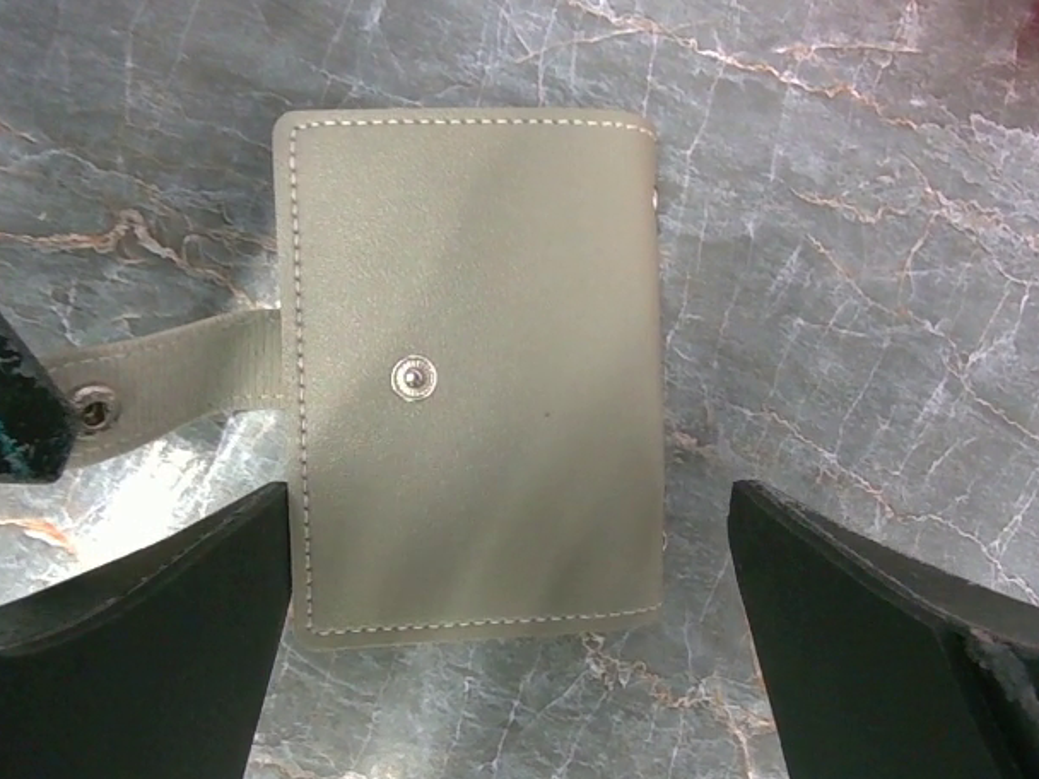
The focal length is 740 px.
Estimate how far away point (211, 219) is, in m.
0.157
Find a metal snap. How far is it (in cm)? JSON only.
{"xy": [416, 376], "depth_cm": 14.4}
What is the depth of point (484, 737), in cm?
16.2
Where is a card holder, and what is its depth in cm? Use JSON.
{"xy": [467, 217], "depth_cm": 14.4}
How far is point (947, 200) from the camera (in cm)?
17.5
